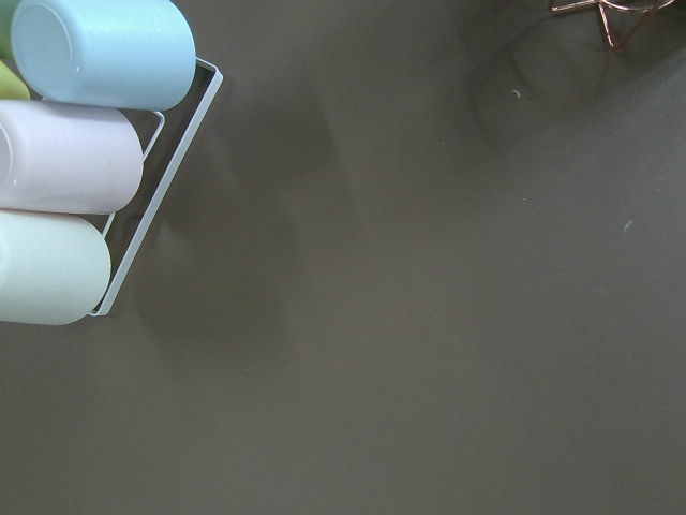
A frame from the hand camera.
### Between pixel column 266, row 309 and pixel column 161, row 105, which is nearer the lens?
pixel column 161, row 105

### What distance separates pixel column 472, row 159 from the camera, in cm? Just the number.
40.5

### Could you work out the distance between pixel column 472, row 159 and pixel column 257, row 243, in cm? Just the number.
18.8

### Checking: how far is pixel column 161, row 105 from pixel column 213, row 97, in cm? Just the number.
10.6

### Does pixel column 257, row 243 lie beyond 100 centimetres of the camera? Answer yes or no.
No.

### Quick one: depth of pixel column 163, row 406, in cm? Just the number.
40.5

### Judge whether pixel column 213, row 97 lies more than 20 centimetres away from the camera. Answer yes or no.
Yes.

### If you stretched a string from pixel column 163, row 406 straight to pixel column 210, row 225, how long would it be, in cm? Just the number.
15.2

